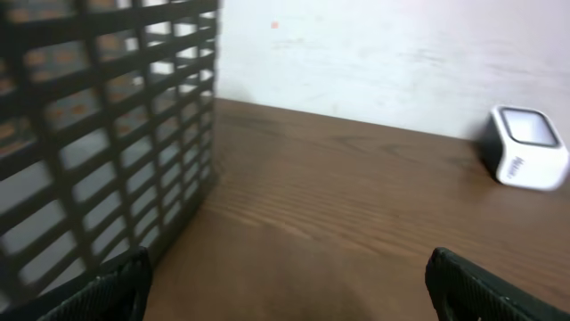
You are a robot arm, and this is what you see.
> How far away does pixel (x=207, y=86) sit from the point where this was shot (centimetres)? No need to be exact. Just the number.
28
> Estimate how far from the lens pixel (x=331, y=202) is. I need it in centimetres. No need to be exact. Just the number.
38
> Find the real distance, not the image one, between pixel (x=490, y=190) and pixel (x=541, y=22). I need it in centimetres. No need to be exact. Just the number.
28
> Is pixel (x=490, y=190) or pixel (x=344, y=257) the nearer one?
pixel (x=344, y=257)
> How far off is pixel (x=541, y=22) from whoever took this picture (centimetres)? No need to be exact. Just the number.
45
> Report the depth value at pixel (x=190, y=90). I need it in centimetres. No need to be exact. Just the number.
24
